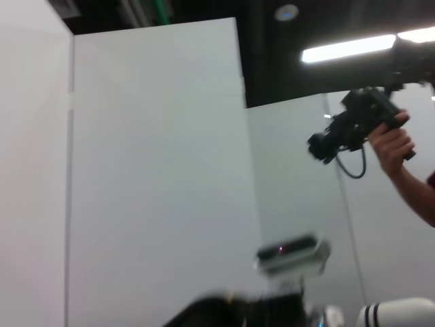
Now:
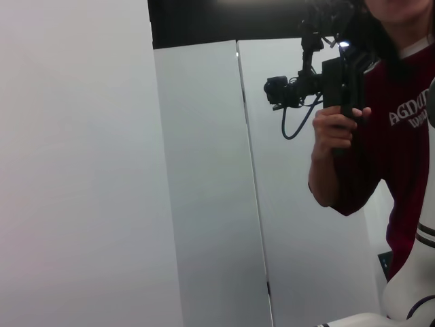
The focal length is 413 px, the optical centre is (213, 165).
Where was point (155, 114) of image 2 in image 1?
[246, 155]
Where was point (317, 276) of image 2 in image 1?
out of view
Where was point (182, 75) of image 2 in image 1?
[271, 130]
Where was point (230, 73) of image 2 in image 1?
[318, 124]
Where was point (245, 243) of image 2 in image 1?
[345, 296]
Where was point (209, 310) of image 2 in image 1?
out of view
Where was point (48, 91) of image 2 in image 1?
[154, 141]
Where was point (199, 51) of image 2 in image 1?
[286, 106]
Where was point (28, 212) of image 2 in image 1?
[136, 246]
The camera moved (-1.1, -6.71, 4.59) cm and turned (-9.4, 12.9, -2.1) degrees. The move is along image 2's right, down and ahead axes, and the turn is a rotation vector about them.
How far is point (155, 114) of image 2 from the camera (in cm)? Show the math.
Match in image 1: (246, 155)
Lens distortion: small
Corrected for the turn = (246, 155) rotated by (9.4, -12.9, 2.1) degrees = (154, 85)
Disparity in y = 85 - 114 = -29 px
Pixels from centre = 85 - 165 = -80 px
Depth = (focal length * move down - pixels from centre * move ahead) / disparity = (413 * (-6.71) - (-80) * 4.59) / (-29) = (-2771.23 - (-367.2)) / (-29) = -2404.03 / (-29) = 82.9 cm
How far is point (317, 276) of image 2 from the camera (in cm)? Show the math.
Match in image 1: out of view, so can't triangulate
Estimated depth ≈ 144.6 cm
